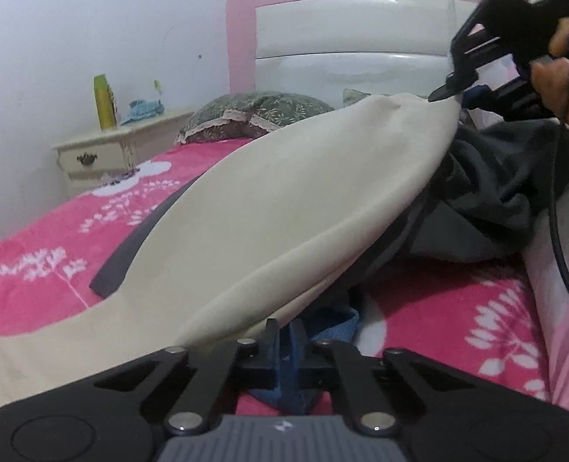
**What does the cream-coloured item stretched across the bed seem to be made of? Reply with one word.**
Fabric

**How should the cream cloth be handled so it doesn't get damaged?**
Lift it gently, without yanking.

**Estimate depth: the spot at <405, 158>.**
209 mm

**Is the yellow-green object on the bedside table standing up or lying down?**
It is standing upright.

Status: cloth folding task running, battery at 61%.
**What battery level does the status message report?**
The battery is at 61%.

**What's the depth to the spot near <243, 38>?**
976 mm

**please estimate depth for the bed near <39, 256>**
348 mm

